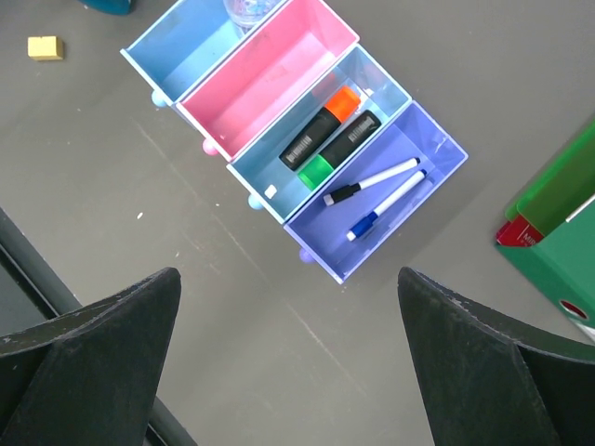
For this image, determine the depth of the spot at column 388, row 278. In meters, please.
0.402 m
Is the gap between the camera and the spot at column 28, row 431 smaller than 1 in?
nope
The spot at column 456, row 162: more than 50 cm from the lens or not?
nope
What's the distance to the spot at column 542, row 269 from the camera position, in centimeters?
34.3 cm
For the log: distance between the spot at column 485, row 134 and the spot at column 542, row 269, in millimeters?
157 mm
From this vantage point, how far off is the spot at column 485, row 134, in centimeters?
40.1 cm
